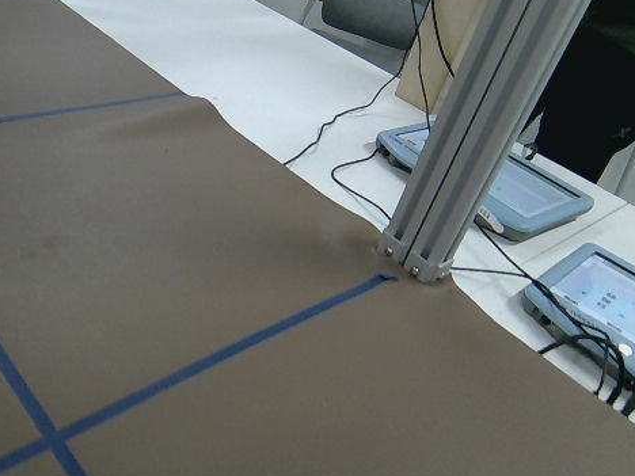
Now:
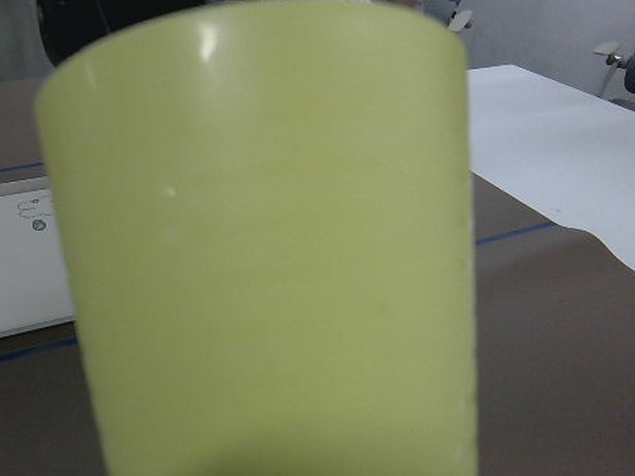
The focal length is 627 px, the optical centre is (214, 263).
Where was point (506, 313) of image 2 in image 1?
[115, 159]
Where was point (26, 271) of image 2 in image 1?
out of view
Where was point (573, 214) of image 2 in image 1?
[227, 102]
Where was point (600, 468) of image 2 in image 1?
[153, 269]
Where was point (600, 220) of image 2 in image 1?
[248, 107]
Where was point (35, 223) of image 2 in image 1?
out of view
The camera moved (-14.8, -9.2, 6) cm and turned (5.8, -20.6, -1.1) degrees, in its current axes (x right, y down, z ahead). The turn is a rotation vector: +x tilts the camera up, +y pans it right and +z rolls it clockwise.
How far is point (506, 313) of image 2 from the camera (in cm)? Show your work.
In image 1: (115, 159)
Lens distortion: small
Without the rotation = (115, 159) rotated by (-5.8, 20.6, 1.1) degrees = (344, 224)
Disparity in x = 344 - 506 = -162 px
Pixels from centre = 344 - 214 = 130 px
Depth = (focal length · move right - pixels from centre · move ahead) / disparity = (627 · (-14.8) - 130 · 6) / (-162) = (-9279.6 - 780) / (-162) = -10059.6 / (-162) = 62.1 cm
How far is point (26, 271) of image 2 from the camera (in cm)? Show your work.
In image 1: out of view, so can't triangulate
Estimated depth ≈ 68.4 cm
